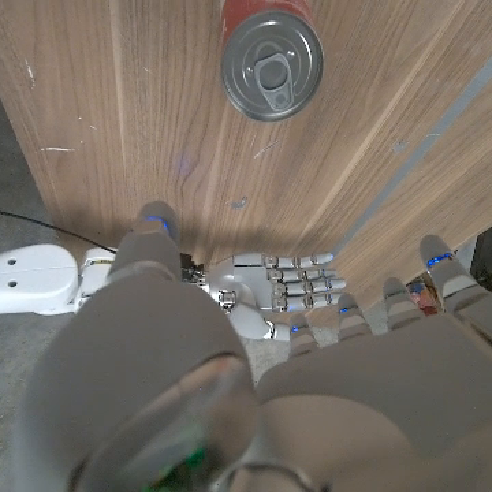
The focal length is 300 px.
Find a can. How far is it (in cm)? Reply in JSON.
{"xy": [272, 49], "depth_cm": 18.8}
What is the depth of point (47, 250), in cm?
37.5
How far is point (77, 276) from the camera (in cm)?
38.3
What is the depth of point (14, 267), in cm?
35.5
